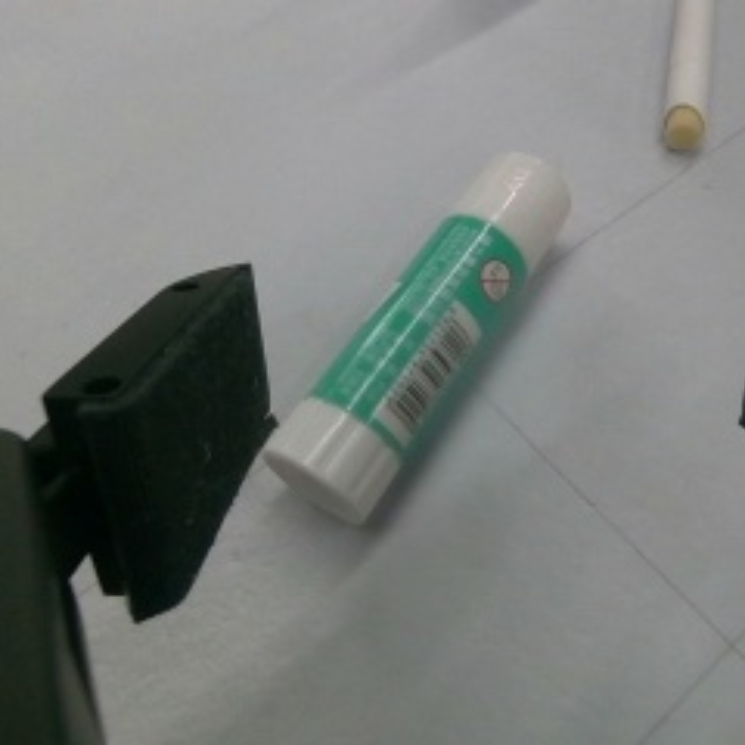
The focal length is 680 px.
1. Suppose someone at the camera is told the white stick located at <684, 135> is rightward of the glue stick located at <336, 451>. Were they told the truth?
Yes
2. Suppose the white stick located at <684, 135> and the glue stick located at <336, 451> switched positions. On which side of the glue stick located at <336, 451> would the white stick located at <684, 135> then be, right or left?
Left
